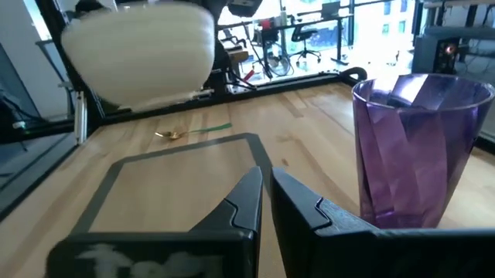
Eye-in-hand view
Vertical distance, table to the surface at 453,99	0.143 m
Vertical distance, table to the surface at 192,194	0.000 m
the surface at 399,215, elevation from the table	0.062 m
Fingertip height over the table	0.162 m
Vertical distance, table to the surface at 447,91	0.147 m
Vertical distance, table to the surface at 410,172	0.108 m
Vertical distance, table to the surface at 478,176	0.000 m
